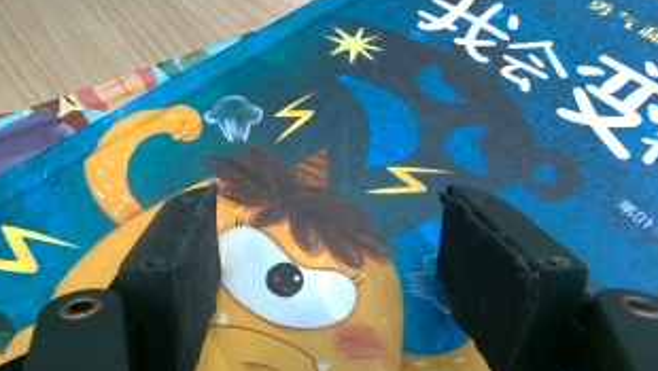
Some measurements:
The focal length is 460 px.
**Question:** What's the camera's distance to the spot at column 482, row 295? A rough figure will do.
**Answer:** ~79 millimeters

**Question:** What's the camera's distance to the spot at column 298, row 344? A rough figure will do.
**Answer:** ~99 millimeters

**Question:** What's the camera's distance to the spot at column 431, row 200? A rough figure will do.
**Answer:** ~121 millimeters

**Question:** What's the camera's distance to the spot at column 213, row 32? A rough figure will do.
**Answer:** ~193 millimeters

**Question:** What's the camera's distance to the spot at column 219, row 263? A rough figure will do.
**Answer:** ~106 millimeters

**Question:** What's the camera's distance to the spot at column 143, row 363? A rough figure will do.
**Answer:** ~65 millimeters

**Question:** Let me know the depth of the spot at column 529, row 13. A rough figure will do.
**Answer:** ~163 millimeters

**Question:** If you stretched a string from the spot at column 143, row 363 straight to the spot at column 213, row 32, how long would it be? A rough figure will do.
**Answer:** ~159 millimeters

